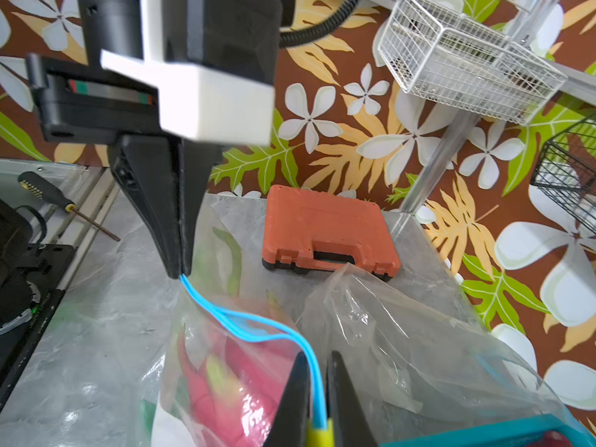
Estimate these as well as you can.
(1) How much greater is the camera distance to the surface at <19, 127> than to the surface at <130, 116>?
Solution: 13.9 inches
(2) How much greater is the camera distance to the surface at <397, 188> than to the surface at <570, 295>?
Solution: 13.1 inches
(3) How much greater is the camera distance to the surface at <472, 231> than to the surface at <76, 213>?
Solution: 3.9 inches
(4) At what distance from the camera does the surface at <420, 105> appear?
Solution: 21.7 inches
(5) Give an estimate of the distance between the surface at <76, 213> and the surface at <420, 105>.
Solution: 27.7 inches
